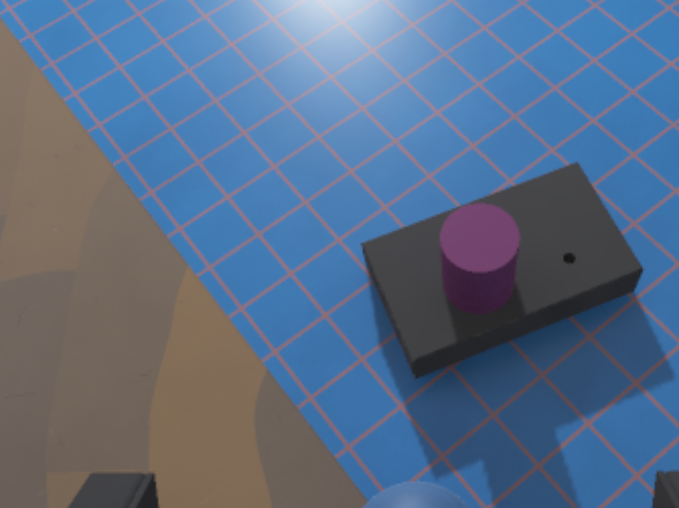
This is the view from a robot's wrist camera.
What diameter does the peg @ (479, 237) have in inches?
1

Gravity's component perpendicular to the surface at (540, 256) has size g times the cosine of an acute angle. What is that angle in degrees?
0

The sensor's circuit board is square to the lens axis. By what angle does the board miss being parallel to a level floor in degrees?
30

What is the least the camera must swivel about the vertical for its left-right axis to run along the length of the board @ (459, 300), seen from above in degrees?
19

